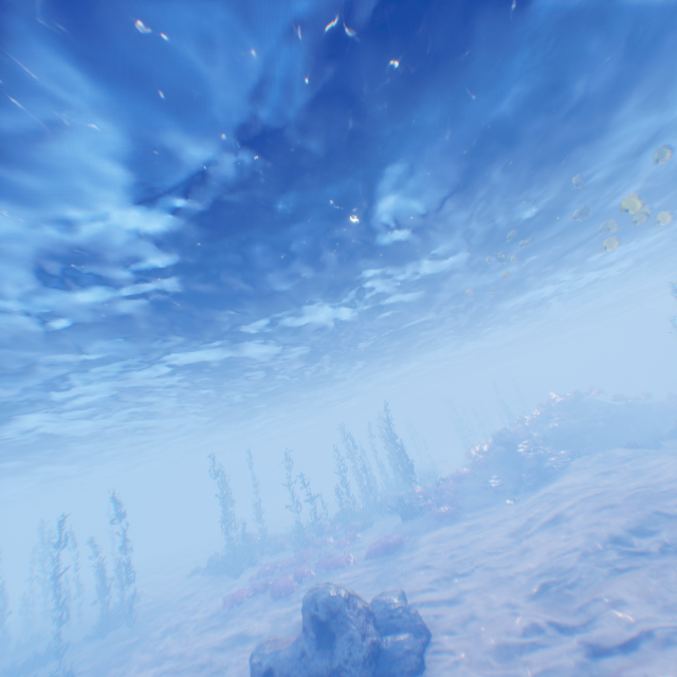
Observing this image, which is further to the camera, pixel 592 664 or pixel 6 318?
pixel 6 318

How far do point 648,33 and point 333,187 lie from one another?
818cm

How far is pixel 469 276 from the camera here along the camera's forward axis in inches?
765

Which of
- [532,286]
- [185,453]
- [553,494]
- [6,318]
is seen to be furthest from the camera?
[185,453]

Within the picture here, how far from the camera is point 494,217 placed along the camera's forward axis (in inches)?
549

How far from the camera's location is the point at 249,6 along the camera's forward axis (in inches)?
211

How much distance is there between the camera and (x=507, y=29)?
689cm

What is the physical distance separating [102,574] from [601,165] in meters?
33.5

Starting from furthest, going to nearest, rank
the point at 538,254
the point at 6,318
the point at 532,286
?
the point at 532,286 > the point at 538,254 > the point at 6,318

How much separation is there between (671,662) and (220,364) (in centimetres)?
2017

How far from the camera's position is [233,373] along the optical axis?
23.3 metres

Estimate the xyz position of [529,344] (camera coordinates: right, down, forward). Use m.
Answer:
(33.65, 1.03, 59.66)

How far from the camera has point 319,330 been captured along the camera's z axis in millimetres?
20359

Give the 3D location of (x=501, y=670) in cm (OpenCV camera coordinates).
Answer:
(382, 775, 791)

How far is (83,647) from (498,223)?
3093cm

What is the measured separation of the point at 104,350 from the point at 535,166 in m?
18.2

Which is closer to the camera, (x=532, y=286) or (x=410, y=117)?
(x=410, y=117)

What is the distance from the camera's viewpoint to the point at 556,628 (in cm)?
841

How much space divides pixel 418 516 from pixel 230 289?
1861cm

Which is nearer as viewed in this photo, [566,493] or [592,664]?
[592,664]

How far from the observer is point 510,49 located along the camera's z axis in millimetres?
7320

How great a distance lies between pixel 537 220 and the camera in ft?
50.5

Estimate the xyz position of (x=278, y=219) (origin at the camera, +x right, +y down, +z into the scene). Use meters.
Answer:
(-1.79, -3.57, 10.14)
